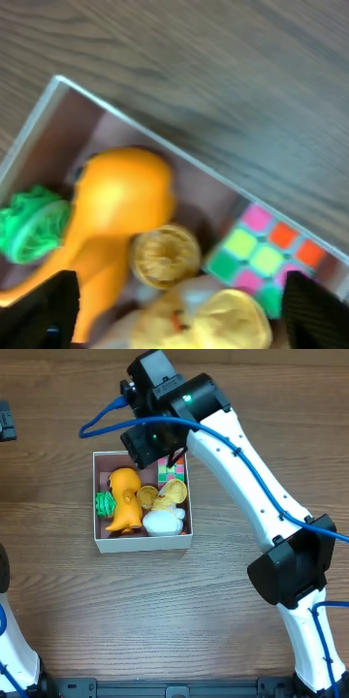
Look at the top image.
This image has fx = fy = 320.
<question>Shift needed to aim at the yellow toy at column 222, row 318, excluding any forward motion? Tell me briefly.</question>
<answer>About 28 mm right and 88 mm down.</answer>
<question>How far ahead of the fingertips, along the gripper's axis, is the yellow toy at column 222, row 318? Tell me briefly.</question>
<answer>65 mm ahead.</answer>
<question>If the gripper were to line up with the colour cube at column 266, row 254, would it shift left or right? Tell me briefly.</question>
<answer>right</answer>
